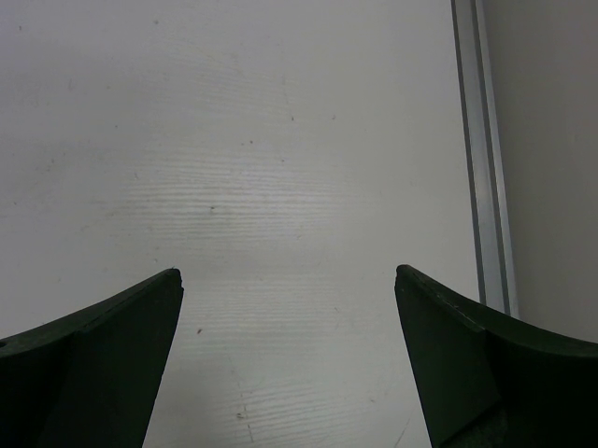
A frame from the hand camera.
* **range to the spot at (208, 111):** 27.8cm.
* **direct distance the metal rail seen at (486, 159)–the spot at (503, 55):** 13.2cm.
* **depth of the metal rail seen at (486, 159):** 37.4cm.
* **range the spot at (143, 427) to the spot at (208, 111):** 22.3cm.
